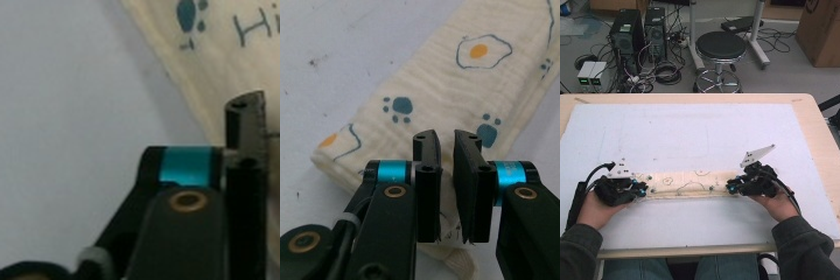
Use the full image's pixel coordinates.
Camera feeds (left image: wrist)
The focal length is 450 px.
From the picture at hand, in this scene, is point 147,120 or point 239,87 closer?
point 239,87

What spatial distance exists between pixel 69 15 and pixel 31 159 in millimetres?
56

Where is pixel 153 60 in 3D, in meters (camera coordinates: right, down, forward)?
(0.005, -0.027, 0.153)

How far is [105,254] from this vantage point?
0.07m

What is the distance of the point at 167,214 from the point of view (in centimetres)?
6.5

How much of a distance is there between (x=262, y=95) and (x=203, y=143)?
0.03 meters

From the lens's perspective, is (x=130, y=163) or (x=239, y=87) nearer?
(x=239, y=87)

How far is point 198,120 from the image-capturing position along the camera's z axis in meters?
0.13

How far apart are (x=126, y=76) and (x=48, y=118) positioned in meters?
0.03

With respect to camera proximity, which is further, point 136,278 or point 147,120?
point 147,120

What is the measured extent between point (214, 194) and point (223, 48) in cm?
7.1

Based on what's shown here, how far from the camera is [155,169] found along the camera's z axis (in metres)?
0.08

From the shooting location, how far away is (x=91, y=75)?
159 millimetres

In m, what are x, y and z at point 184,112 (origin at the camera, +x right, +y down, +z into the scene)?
(0.014, -0.009, 0.138)

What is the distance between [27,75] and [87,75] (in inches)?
0.91

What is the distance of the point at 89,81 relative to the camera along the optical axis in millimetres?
159

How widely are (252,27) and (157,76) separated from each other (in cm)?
3.7

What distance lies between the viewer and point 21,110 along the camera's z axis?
0.539 feet

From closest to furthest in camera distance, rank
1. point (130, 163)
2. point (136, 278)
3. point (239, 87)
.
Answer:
point (136, 278) < point (239, 87) < point (130, 163)

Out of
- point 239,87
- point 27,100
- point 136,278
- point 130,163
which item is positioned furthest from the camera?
point 27,100

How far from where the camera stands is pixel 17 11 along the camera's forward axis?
18.3 cm

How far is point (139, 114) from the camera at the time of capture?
0.15 meters

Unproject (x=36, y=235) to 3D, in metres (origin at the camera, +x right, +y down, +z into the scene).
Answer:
(-0.029, 0.028, 0.145)
